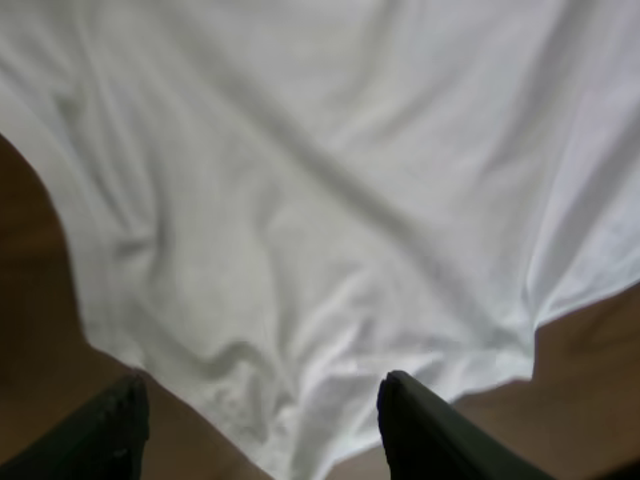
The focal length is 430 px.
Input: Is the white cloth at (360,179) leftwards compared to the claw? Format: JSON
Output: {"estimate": false}
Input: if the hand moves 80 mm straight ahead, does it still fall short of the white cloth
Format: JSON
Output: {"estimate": true}
